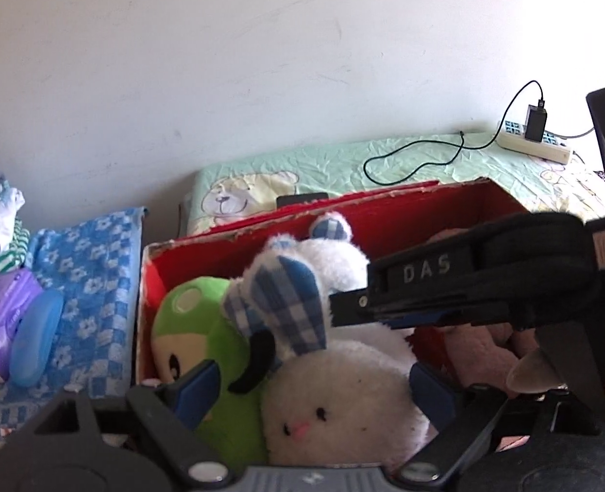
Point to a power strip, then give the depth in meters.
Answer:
[533,147], 0.582 meters

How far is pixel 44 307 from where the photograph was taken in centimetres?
37.6

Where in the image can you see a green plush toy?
(203, 325)

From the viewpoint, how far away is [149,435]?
0.223 ft

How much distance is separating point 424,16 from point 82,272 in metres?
0.693

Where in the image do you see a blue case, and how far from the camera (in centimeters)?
(36, 339), 33.3 centimeters

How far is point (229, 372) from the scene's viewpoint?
15.6 centimetres

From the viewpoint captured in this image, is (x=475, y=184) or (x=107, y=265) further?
(x=107, y=265)

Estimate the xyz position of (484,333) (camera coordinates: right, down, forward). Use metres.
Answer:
(0.126, 0.058, 0.221)

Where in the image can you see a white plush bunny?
(344, 417)

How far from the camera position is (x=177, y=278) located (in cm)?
25.9

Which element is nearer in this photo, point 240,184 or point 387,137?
point 240,184

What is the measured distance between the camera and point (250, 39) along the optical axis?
0.514m

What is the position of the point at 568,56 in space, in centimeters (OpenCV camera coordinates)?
(59.9, -45.8, 57.6)

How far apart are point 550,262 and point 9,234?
0.620m

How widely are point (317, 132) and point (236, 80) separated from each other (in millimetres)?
175

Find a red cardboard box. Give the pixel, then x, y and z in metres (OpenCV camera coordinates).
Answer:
(402, 208), at (0.079, -0.030, 0.276)

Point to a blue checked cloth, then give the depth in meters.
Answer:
(96, 266), 0.461 meters

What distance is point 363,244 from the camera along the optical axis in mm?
288

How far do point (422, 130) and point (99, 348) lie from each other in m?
0.659

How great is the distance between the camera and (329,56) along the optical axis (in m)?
0.553

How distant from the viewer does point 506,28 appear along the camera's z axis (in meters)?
0.538

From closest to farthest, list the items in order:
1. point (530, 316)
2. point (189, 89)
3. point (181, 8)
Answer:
point (530, 316) → point (181, 8) → point (189, 89)
